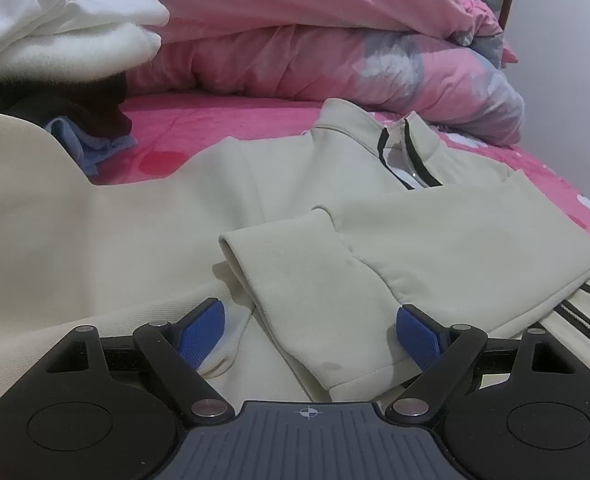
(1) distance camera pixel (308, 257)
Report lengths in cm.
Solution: 17 centimetres
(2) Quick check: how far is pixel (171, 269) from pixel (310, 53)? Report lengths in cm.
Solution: 42 centimetres
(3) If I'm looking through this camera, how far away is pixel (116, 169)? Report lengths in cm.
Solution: 25 centimetres
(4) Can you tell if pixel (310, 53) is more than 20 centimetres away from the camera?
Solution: Yes
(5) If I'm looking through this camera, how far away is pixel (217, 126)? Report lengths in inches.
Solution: 14 inches
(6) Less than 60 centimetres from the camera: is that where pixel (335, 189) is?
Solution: Yes
